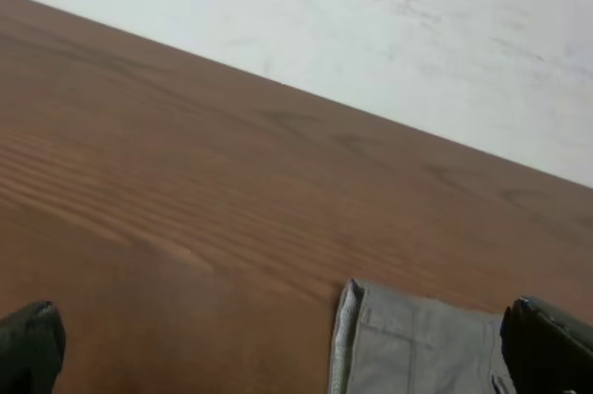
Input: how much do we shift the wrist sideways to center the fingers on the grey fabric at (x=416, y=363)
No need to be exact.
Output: 3 inches to the right
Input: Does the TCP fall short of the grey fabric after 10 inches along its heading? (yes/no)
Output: No
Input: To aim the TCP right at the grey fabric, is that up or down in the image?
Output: Down
